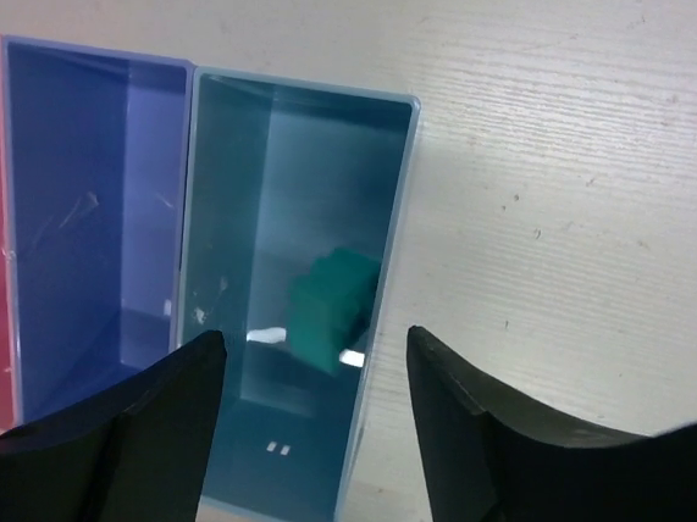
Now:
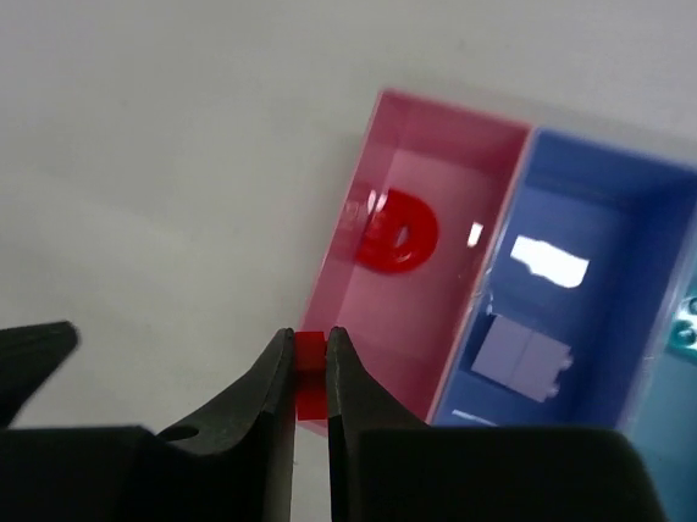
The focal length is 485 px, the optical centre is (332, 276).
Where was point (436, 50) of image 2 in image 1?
out of view
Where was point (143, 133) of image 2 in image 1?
out of view
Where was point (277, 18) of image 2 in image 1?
out of view
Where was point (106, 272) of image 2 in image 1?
out of view
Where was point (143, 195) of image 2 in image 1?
out of view
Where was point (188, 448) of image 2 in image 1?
on the gripper
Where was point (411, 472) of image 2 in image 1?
on the gripper
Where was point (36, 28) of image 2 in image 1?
out of view
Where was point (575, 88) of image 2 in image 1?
out of view
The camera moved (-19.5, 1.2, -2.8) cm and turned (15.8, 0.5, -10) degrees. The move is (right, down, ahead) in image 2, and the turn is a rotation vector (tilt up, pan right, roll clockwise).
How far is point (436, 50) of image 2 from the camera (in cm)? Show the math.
Same point in image 1: out of view, so can't triangulate
Depth ≈ 29.7 cm
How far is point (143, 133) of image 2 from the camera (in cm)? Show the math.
Same point in image 1: out of view, so can't triangulate
Depth ≈ 34.0 cm
